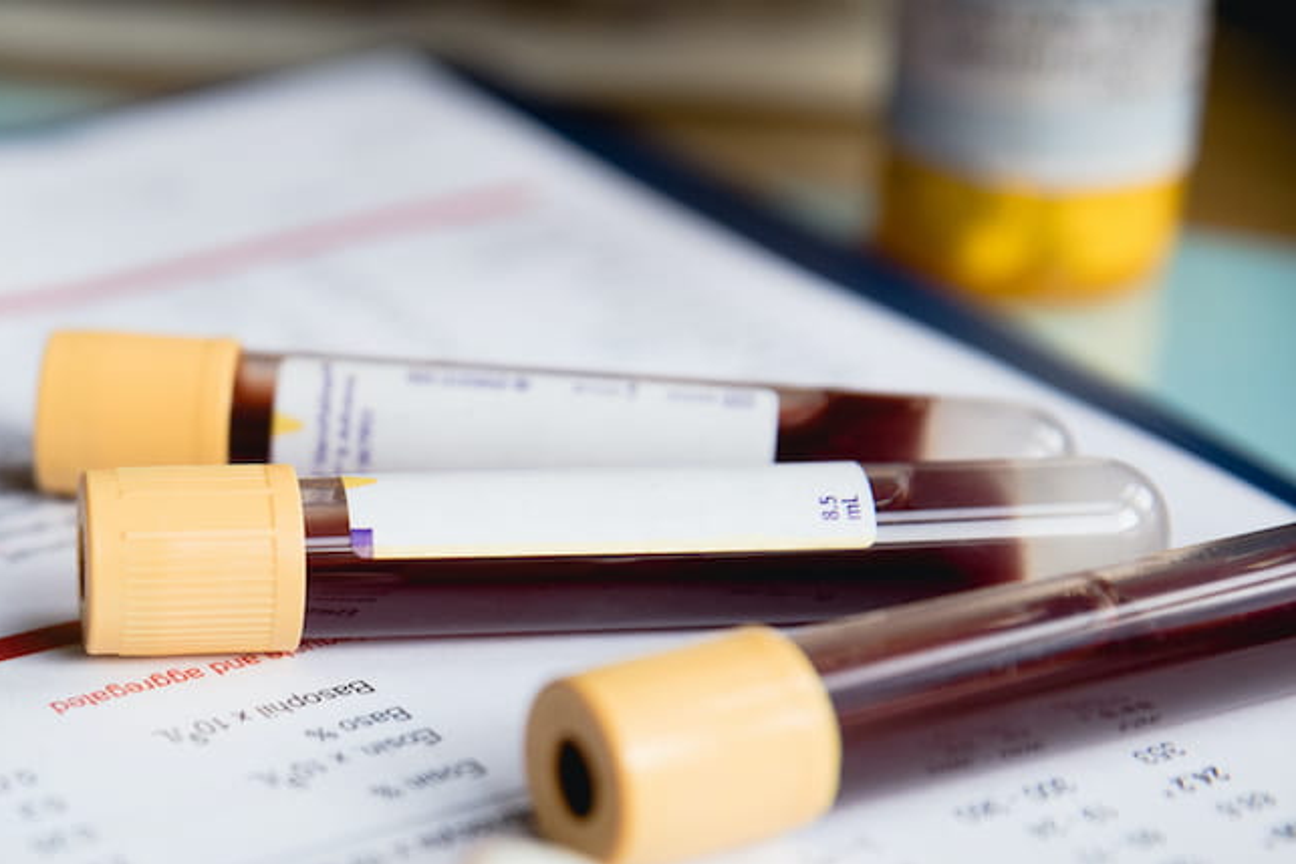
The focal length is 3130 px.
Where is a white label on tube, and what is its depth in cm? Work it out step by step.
Position in the image: (611, 510)
Endpoints: (349, 514), (873, 506)
Span in the image = sqrt((873 - 349)^2 + (514 - 506)^2) = 524 px
Physical span: about 4.9 cm
Distance = focal length * physical span / span in the image = 3130 * 4.9 / 524 = 29.3 cm
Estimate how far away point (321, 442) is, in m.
0.32
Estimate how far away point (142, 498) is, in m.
0.29
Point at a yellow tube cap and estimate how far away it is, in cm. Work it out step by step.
Position in the image: (684, 752)
Endpoints: (527, 784), (833, 720)
Span in the image = sqrt((833 - 527)^2 + (784 - 720)^2) = 313 px
Physical span: about 2.6 cm
Distance = focal length * physical span / span in the image = 3130 * 2.6 / 313 = 26.0 cm
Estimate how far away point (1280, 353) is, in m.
0.40
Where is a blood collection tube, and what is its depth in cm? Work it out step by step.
Position in the image: (571, 546)
Endpoints: (79, 570), (1159, 522)
Span in the image = sqrt((1159 - 79)^2 + (570 - 522)^2) = 1081 px
Physical span: about 10.2 cm
Distance = focal length * physical span / span in the image = 3130 * 10.2 / 1081 = 29.5 cm
